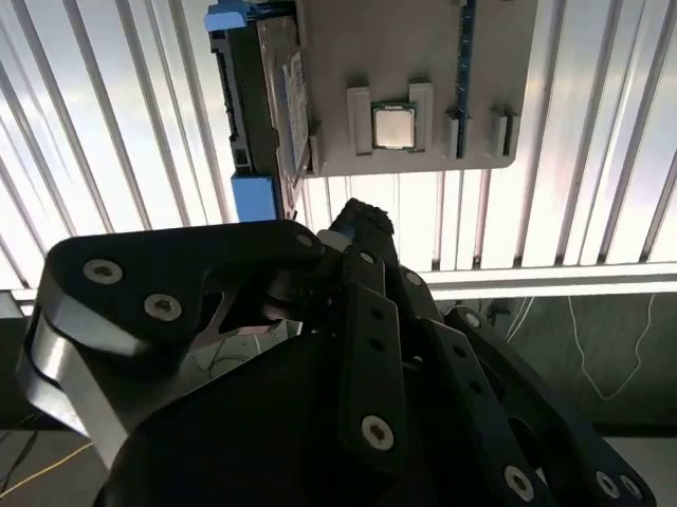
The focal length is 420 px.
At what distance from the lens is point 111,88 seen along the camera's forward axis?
34.2 centimetres

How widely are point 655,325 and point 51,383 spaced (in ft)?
6.123

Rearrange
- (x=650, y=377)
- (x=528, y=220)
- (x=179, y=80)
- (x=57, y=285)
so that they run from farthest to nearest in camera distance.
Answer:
(x=650, y=377), (x=528, y=220), (x=179, y=80), (x=57, y=285)

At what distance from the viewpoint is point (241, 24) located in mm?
169

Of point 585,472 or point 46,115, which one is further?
point 46,115

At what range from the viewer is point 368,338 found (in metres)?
0.084

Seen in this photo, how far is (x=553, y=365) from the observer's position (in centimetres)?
161.9

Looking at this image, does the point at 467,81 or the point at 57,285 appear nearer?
the point at 57,285

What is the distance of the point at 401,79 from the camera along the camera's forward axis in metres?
0.322

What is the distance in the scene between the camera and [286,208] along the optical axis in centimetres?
22.6

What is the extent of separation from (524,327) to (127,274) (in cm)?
164.0

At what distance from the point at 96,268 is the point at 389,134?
0.293m

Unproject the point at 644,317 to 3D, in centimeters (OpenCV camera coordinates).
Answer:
(109.6, 23.4, 147.5)

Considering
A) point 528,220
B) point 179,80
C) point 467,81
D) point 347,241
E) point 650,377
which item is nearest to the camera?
point 347,241

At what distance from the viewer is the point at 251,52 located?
0.595 feet

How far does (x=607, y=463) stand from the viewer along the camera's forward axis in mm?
84

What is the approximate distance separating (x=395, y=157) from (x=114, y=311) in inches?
12.24

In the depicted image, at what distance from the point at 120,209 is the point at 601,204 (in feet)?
1.472

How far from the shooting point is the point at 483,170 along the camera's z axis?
366 millimetres

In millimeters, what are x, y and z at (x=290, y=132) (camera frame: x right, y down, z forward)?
(-26, -67, 236)

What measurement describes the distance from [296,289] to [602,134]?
0.348 metres

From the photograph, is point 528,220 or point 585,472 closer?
point 585,472

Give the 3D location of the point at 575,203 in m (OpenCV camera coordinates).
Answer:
(0.217, -0.044, 0.378)
